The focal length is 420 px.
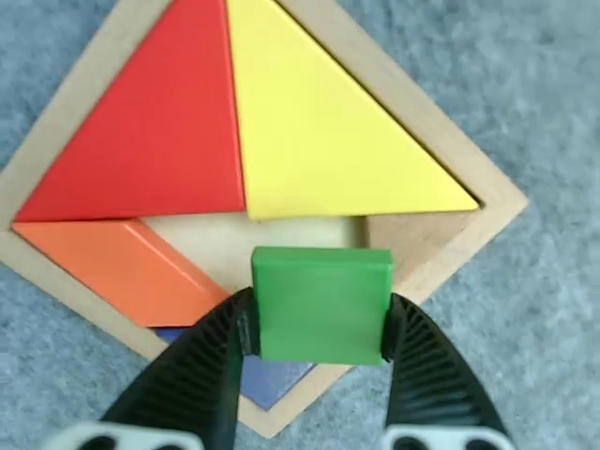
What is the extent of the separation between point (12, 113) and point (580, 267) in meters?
0.18

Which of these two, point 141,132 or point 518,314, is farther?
point 518,314

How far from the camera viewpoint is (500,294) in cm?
14.4

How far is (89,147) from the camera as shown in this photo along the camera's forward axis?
118mm

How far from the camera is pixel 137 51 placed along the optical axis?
11.1cm

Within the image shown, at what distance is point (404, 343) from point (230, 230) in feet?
0.21

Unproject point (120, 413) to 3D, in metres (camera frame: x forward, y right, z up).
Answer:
(0.079, -0.036, -0.035)

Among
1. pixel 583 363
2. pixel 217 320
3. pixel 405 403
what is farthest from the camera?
pixel 583 363

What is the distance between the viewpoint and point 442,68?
0.400ft

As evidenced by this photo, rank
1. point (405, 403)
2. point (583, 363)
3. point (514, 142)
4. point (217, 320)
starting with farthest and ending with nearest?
1. point (583, 363)
2. point (514, 142)
3. point (217, 320)
4. point (405, 403)

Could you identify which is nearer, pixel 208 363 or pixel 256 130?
pixel 208 363

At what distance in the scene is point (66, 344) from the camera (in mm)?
147

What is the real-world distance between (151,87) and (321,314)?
75 mm

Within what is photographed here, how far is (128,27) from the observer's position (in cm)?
11.0

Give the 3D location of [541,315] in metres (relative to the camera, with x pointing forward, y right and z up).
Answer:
(0.147, 0.080, -0.031)

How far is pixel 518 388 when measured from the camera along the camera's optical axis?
0.16m

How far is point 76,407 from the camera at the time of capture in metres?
0.15

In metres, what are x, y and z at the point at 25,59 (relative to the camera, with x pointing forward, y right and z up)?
(0.119, -0.080, 0.047)

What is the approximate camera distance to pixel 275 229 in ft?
0.44

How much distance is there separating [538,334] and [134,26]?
159mm
